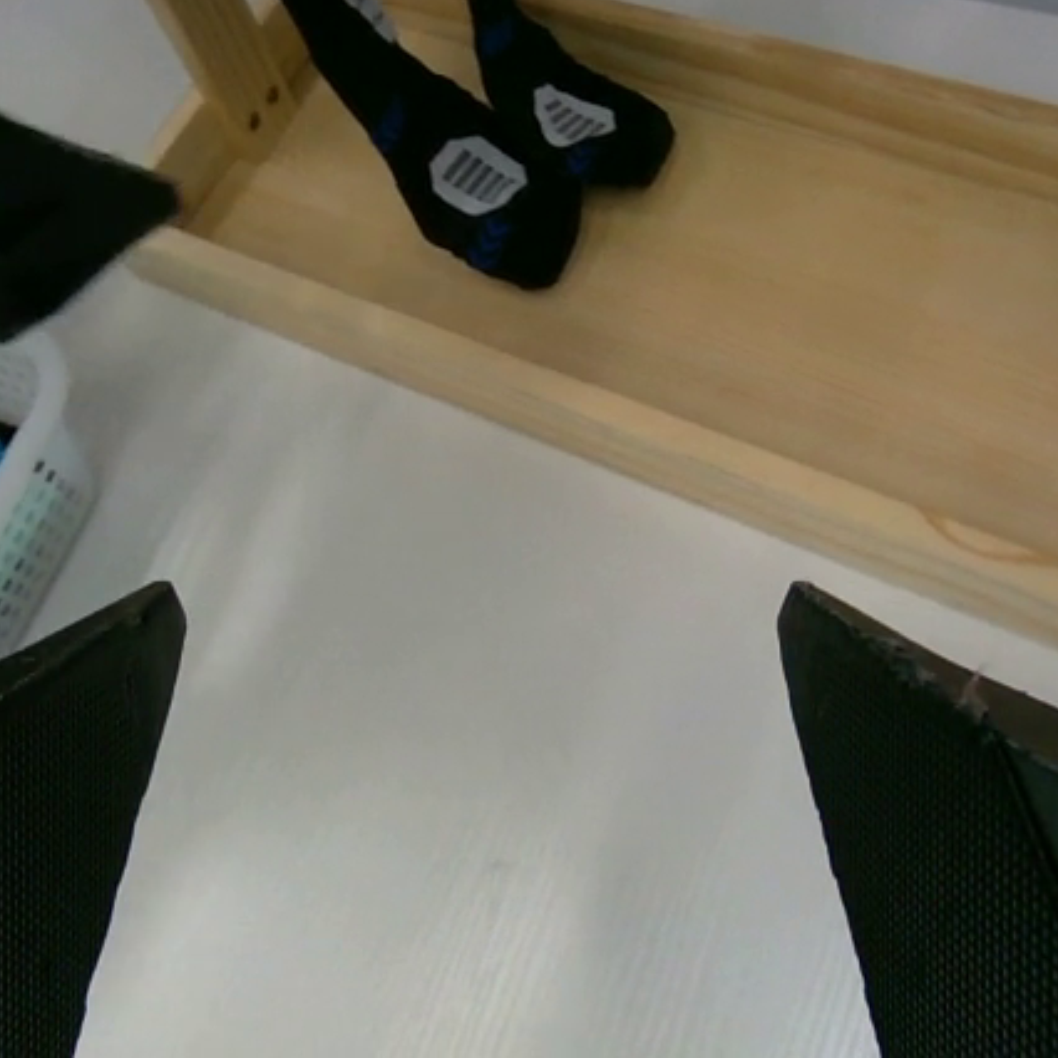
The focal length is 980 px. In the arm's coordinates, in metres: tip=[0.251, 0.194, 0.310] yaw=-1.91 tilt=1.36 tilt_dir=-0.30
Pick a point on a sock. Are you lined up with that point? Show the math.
Sock: pixel (604, 127)
Spot straight below the gripper: (605, 837)
Offset right in the image ≈ 0.019 m
Offset up in the image ≈ 0.344 m
Image right, in the arm's axes = (cos(yaw), sin(yaw)) = (cos(-1.91), sin(-1.91)) = (-0.333, -0.943)
Image up, in the arm's axes = (-sin(yaw), cos(yaw)) = (0.943, -0.333)
Move = offset right × image right + offset up × image up = 0.019 × (-0.333, -0.943) + 0.344 × (0.943, -0.333) = (0.318, -0.132) m
New position = tip + move = (0.251, 0.194) + (0.318, -0.132) = (0.569, 0.062) m
Distance to move = √(0.318² + (-0.132)²) = 0.344 m
Lined up (within 0.02 m)? 0.344 ≥ 0.02, so no
